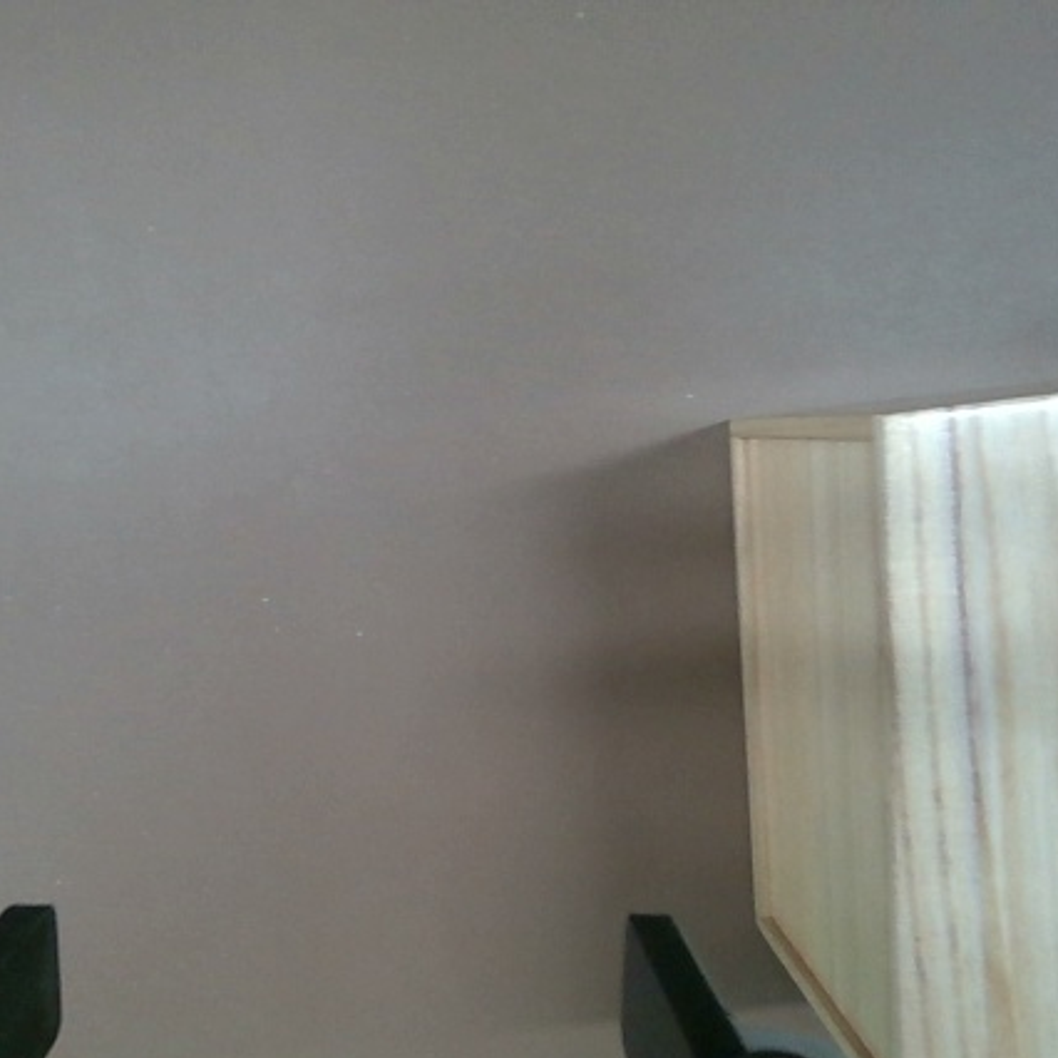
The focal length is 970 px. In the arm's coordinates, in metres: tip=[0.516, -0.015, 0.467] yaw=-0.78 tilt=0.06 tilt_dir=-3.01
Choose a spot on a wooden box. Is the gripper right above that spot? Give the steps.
Wooden box: pixel (967, 577)
Spot straight below the gripper: (412, 604)
Gap right in the image ≈ 0.243 m
Gap up in the image ≈ 0.036 m
Image right, in the arm's axes = (cos(yaw), sin(yaw)) = (cos(-0.78), sin(-0.78)) = (0.711, -0.703)
Image up, in the arm's axes = (-sin(yaw), cos(yaw)) = (0.703, 0.711)
Move = gap right × image right + gap up × image up = 0.243 × (0.711, -0.703) + 0.036 × (0.703, 0.711) = (0.198, -0.145) m
Target = tip + move = (0.516, -0.015) + (0.198, -0.145) = (0.714, -0.160) m
Distance to move = √(0.198² + (-0.145)²) = 0.245 m
Lined up (within 0.02 m)? 0.245 ≥ 0.02, so no
